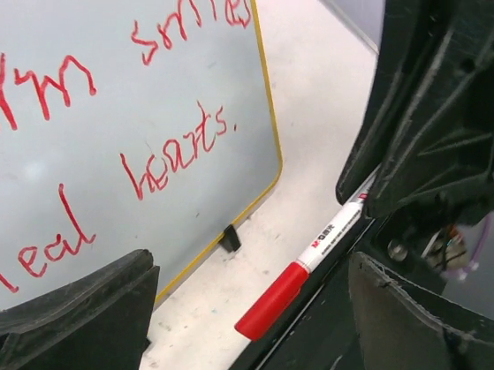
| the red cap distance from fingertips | 3.3 cm |
